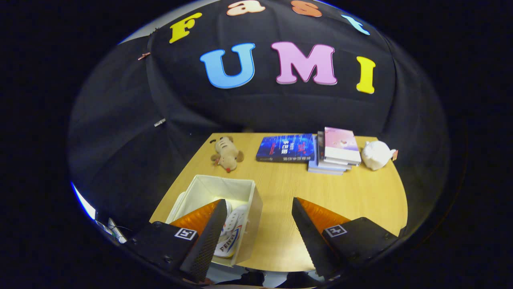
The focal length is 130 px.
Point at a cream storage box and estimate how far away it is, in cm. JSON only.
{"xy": [244, 190], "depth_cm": 38.5}
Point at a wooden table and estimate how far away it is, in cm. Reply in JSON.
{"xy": [340, 200], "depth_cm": 39.7}
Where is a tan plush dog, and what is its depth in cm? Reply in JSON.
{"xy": [226, 154], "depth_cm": 63.4}
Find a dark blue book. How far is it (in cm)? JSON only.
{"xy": [285, 148], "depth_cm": 62.1}
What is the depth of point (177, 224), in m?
0.08
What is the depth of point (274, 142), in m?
0.69
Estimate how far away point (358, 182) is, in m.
0.44
